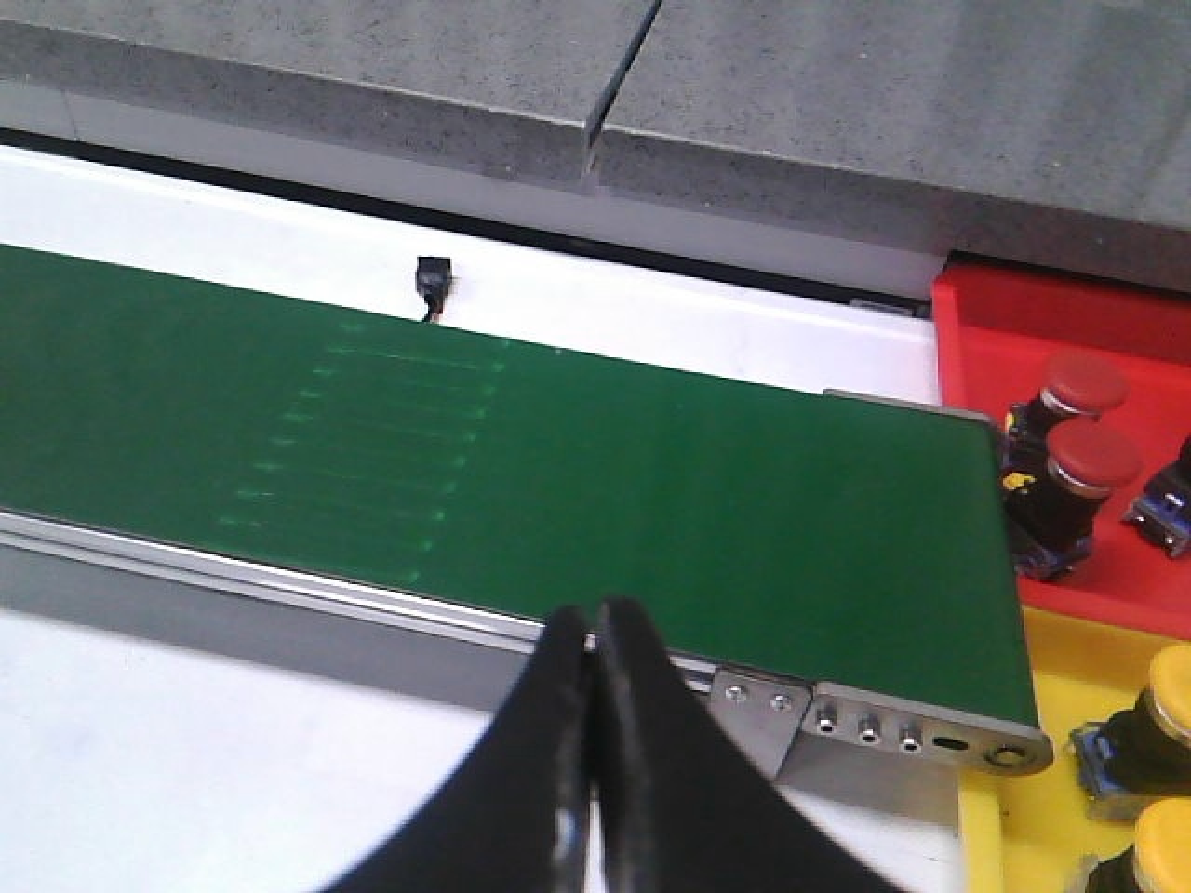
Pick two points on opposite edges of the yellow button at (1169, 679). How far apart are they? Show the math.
Actual size ≈ 2.5 cm
Edge pixels: (1169, 646), (1169, 717)
Apparent size = 717 - 646 = 71 px
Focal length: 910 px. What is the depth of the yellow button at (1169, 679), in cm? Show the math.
Depth = focal length × actual size / apparent size = 910 × 2.5 / 71 = 32.0 cm
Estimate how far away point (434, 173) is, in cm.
59.2
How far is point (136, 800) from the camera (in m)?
0.34
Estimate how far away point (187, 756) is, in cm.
35.5
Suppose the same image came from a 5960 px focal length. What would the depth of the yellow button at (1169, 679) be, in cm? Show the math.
Depth = focal length × actual size / apparent size = 5960 × 2.5 / 71 = 209.9 cm
